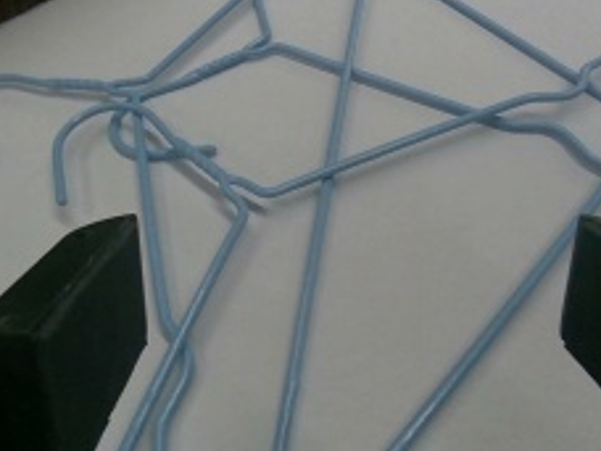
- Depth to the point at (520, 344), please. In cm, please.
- 19.8cm
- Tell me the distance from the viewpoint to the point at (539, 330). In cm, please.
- 20.0cm
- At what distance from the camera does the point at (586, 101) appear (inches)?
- 10.5in
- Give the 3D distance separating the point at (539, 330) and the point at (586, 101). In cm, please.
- 12.7cm
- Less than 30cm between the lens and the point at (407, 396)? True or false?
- true
